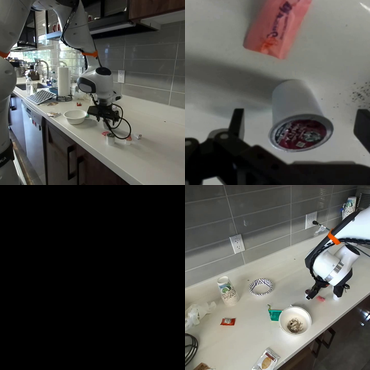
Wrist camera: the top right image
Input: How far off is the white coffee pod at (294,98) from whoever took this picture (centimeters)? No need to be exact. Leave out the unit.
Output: 16
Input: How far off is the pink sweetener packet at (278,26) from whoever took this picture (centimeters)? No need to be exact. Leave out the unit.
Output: 13
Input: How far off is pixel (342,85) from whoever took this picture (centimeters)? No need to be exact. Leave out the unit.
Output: 19
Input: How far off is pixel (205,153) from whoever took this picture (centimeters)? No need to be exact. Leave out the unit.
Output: 11
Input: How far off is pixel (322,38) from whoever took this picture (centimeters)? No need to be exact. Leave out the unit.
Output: 15
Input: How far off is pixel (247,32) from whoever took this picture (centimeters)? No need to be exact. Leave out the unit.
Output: 14
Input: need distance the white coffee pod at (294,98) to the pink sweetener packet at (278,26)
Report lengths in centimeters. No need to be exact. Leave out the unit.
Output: 6
